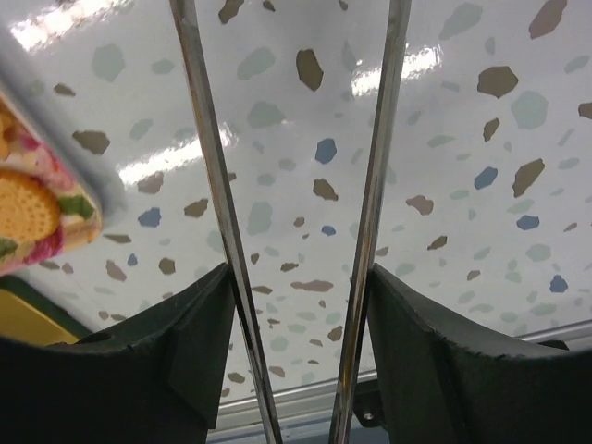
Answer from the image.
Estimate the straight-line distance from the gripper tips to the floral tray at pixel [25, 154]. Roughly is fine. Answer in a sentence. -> The gap between the jaw tips and the floral tray is about 18 cm.
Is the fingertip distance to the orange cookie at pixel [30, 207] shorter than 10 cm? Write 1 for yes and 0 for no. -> 0
